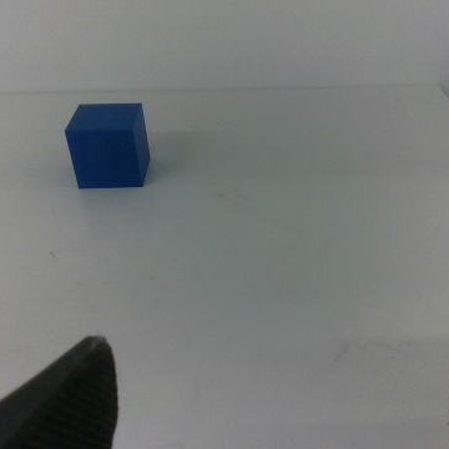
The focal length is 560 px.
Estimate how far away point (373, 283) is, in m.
0.361
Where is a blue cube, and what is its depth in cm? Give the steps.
Pixel: (109, 145)
Opposite edges: (107, 104), (107, 187)
Size in pixels = 187 - 104 = 83 px
True size ≈ 6.8 cm
Depth = focal length · true size / size in pixels = 560 · 6.8 / 83 = 45.9 cm
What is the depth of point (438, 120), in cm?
56.2
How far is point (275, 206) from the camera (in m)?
0.436
